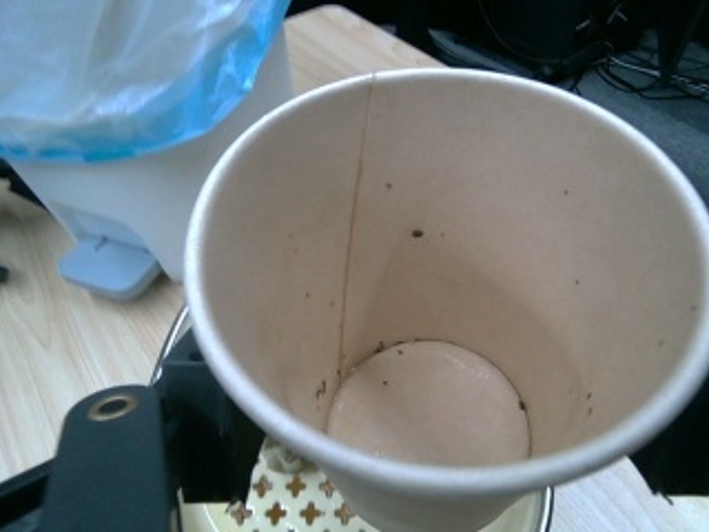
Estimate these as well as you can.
1. What's the spatial distance between the spot at pixel 83,78 and the blue liner at 87,67?
6 mm
2. Say the depth of the spot at pixel 83,78.
226 mm
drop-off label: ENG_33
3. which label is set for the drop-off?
ENG_33
4. What depth would a depth sensor at the camera report for the spot at pixel 495,158?
94 mm
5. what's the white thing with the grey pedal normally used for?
It's used for holding trash.
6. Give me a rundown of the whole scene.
A paper cup with dark specks inside is in the foreground, next to black gripper parts at the lower left. Below it is a pale item with a pattern of brown cross-shaped marks. Behind are a white bin with a bag in it, a light wood surface and some dark cables at the upper right.
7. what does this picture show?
A close view into a used paper cup near a black gripper, with a lined pedal bin behind it.
8. The spot at pixel 366,240 and the blue liner at 87,67: how much farther off is the second one?
104 mm
